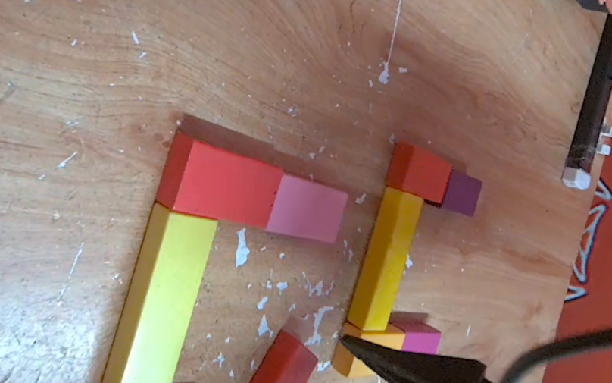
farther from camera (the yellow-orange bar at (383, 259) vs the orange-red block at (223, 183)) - The yellow-orange bar
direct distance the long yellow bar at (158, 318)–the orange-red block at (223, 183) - 6.2 centimetres
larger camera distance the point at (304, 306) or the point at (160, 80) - The point at (304, 306)
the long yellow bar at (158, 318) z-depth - 22.3 centimetres
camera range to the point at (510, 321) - 61.2 centimetres
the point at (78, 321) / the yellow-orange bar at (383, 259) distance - 20.5 centimetres
